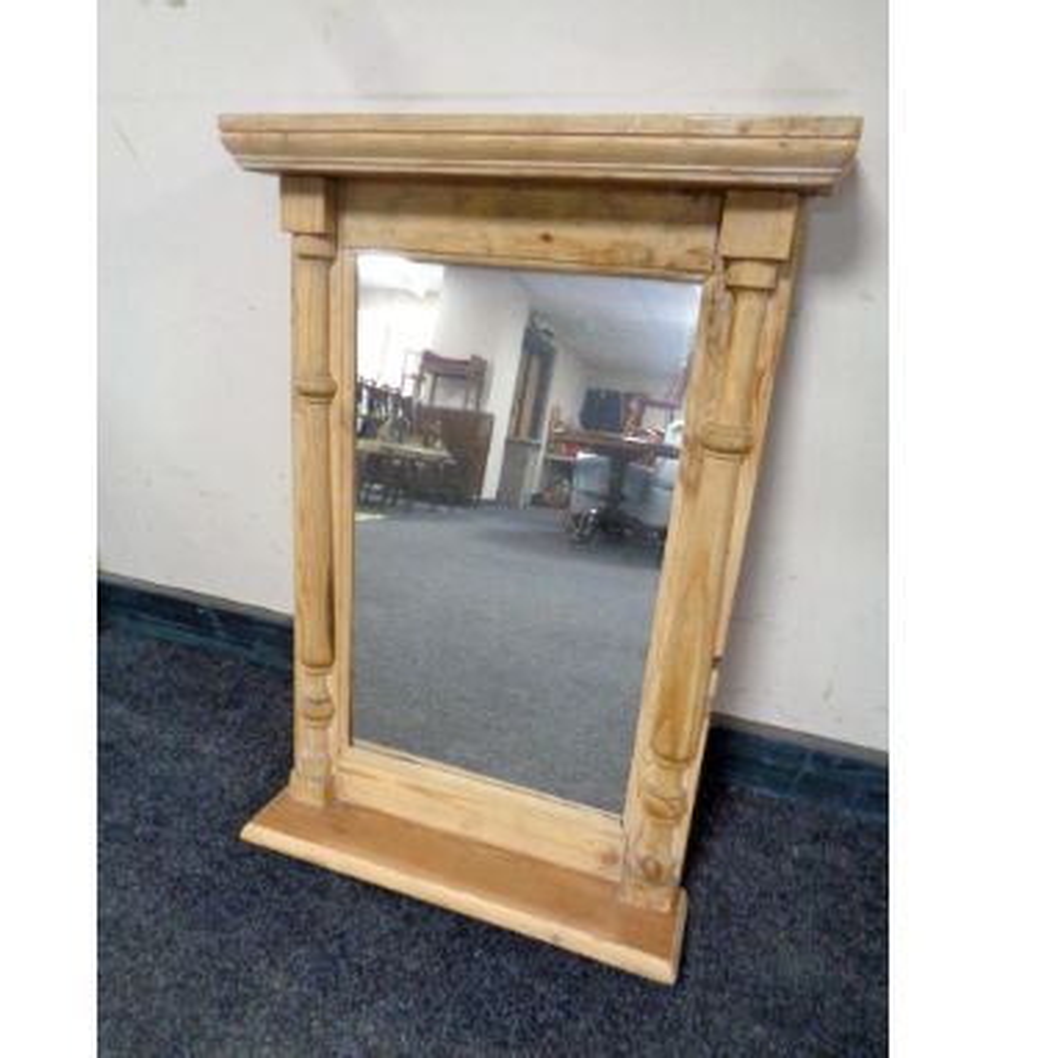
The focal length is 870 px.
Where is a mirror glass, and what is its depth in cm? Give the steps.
Pixel: (513, 513)
Edges: (502, 779), (519, 275)
Apparent size = sqrt((519 - 502)^2 + (779 - 275)^2) = 504 px
Actual size: about 49.0 cm
Depth = focal length * actual size / apparent size = 870 * 49.0 / 504 = 84.6 cm
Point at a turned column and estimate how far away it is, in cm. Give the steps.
Pixel: (702, 535)
Edges: (641, 901), (757, 192)
Apparent size = sqrt((757 - 641)^2 + (901 - 192)^2) = 718 px
Actual size: about 61.5 cm
Depth = focal length * actual size / apparent size = 870 * 61.5 / 718 = 74.5 cm
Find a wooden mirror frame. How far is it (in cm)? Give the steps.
Pixel: (594, 231)
Edges: (494, 920), (569, 123)
Apparent size = sqrt((569 - 494)^2 + (920 - 123)^2) = 801 px
Actual size: about 71.4 cm
Depth = focal length * actual size / apparent size = 870 * 71.4 / 801 = 77.6 cm
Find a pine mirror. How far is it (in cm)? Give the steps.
Pixel: (527, 491)
Edges: (494, 923), (552, 117)
Apparent size = sqrt((552 - 494)^2 + (923 - 117)^2) = 808 px
Actual size: about 76.4 cm
Depth = focal length * actual size / apparent size = 870 * 76.4 / 808 = 82.3 cm
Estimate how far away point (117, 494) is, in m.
1.274
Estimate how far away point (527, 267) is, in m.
0.764
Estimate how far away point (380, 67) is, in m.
0.911
